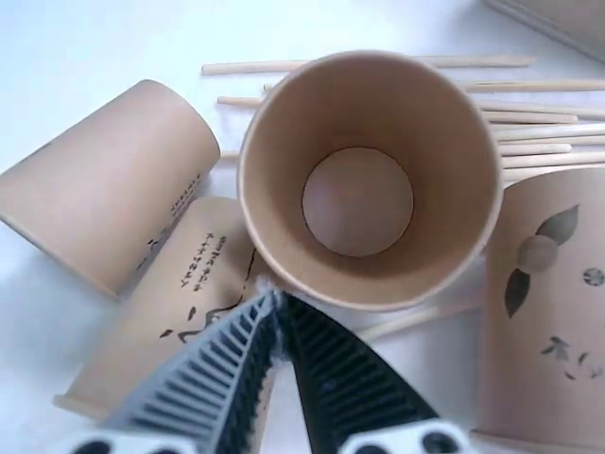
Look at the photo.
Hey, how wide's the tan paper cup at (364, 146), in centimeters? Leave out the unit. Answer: 6.9
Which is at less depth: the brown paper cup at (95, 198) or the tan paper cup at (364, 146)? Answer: brown paper cup
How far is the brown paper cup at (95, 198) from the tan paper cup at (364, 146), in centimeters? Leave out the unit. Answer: 11.7
